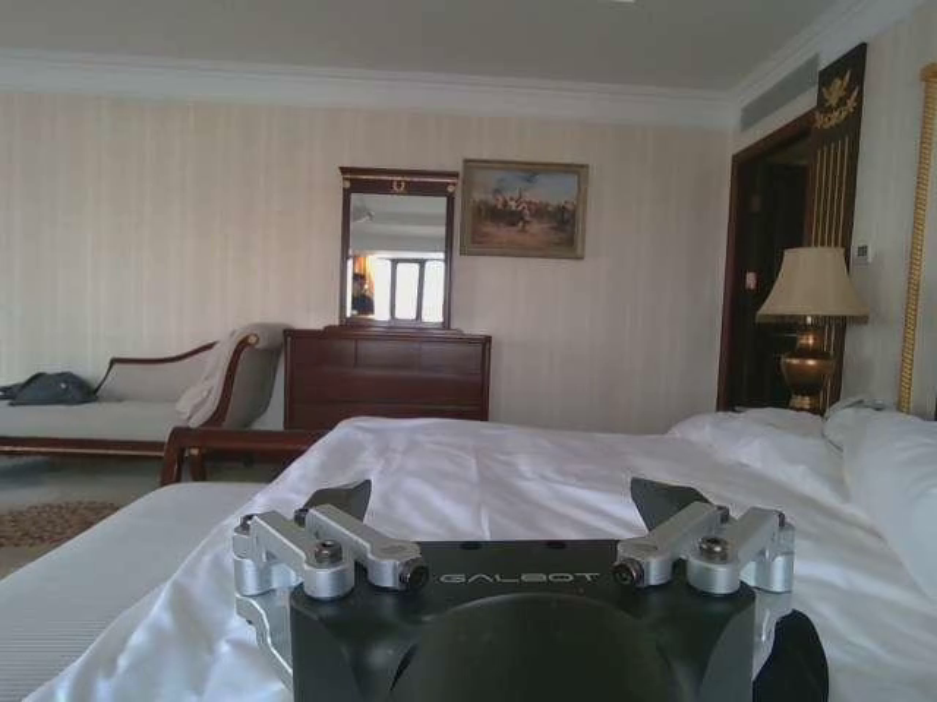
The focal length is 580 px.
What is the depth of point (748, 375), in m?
3.596
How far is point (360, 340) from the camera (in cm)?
322.3
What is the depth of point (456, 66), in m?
3.483
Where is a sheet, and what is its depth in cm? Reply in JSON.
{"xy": [498, 468], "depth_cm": 122.8}
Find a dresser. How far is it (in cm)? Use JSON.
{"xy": [388, 379], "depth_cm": 323.7}
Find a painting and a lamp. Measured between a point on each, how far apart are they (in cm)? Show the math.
Painting: pixel (523, 206), depth ≈ 368.8 cm
Lamp: pixel (811, 285), depth ≈ 241.1 cm
Difference in the image plane ≈ 128.4 cm
Depth difference = 368.8 - 241.1 = 127.7 cm
Total distance = √(difference in the image plane² + depth difference²) = √(128.4² + 127.7²) = 181.1 cm
